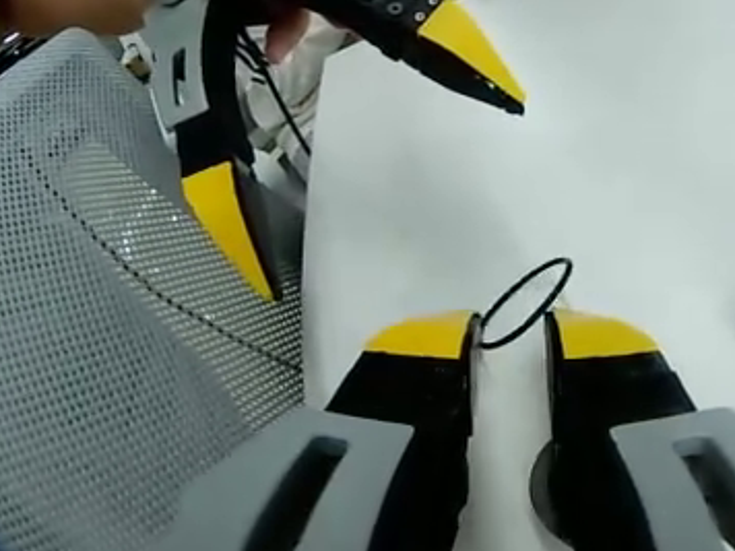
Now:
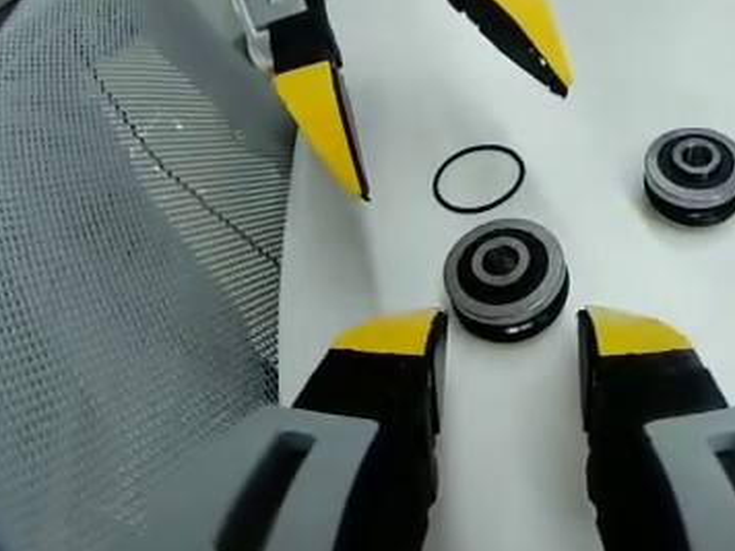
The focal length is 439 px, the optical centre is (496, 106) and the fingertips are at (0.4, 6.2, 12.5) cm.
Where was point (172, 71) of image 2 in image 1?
[129, 174]
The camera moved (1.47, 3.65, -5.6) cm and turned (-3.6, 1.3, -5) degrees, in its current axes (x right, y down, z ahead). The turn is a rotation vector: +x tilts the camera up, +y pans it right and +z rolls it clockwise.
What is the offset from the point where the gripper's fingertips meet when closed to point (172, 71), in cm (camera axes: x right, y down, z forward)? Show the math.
In image 1: (129, 174)
Lens distortion: too large to triangulate
Estimated depth ≈ 20.4 cm
Right of the camera ≈ -18.9 cm
Down from the camera ≈ -2.1 cm
Offset = (right, down, depth) - fingertips = (-18.9, -2.1, 20.4) - (0.4, 6.2, 12.5) = (-19.3, -8.3, 7.9) cm
Would the fingertips close on that exact spot? no
